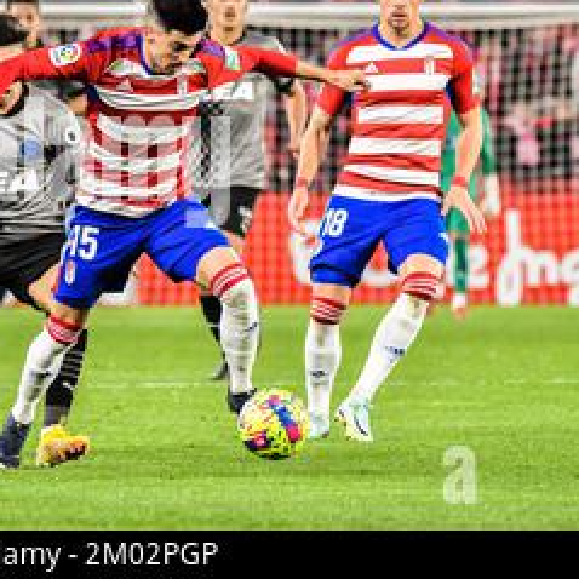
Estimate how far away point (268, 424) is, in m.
10.38
